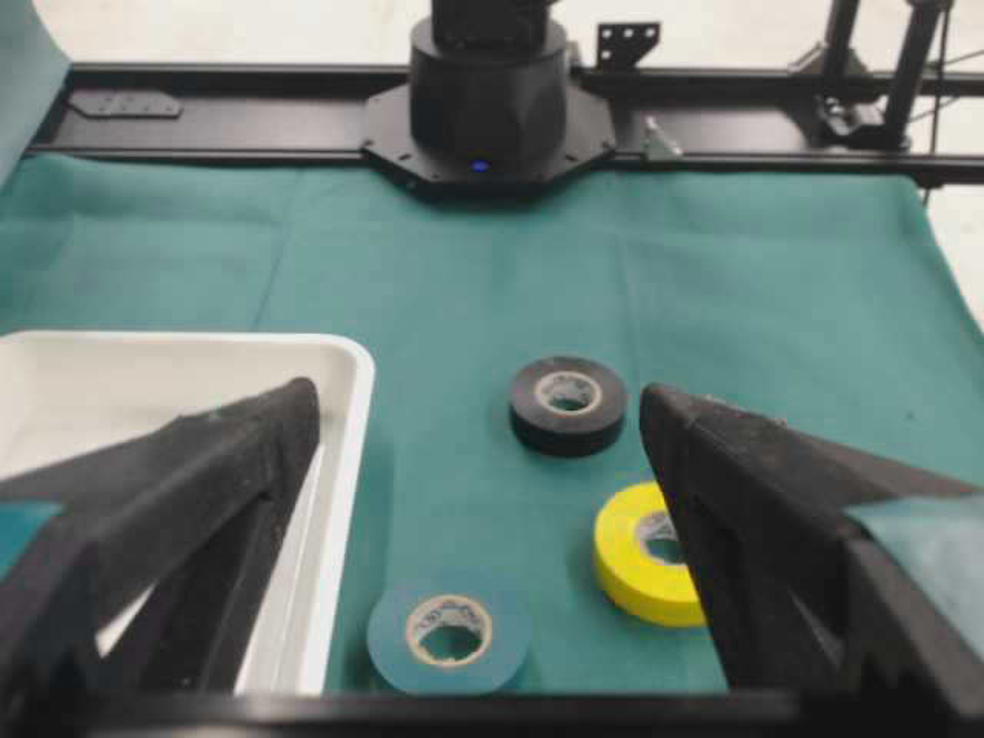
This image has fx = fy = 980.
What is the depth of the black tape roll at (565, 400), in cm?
54.6
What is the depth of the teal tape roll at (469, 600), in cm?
43.8
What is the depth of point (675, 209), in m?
0.745
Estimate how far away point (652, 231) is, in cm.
72.2
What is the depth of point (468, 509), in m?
0.508
